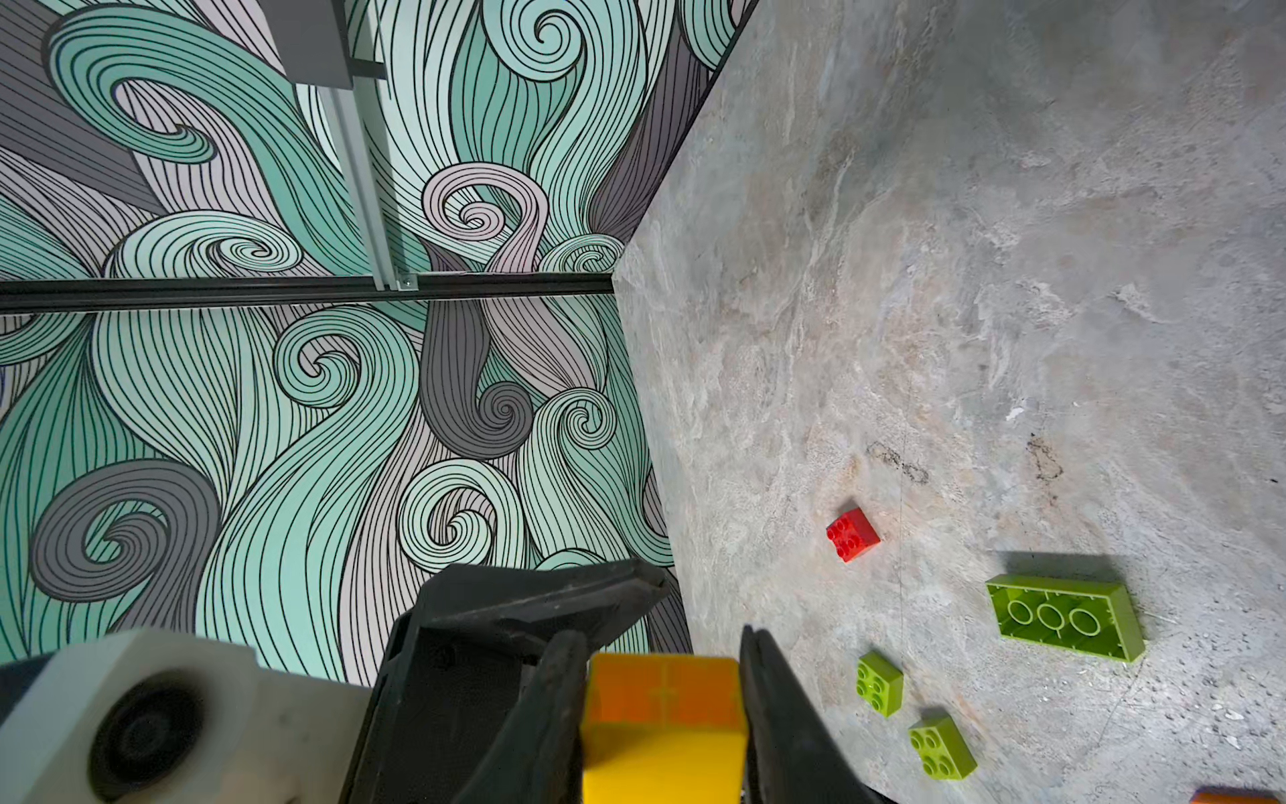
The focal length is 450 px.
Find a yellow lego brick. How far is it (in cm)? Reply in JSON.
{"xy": [663, 724], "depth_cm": 8.2}
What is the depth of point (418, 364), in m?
0.758
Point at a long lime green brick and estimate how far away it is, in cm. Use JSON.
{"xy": [1078, 615], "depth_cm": 25.2}
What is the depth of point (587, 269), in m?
0.869
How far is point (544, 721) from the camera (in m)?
0.070
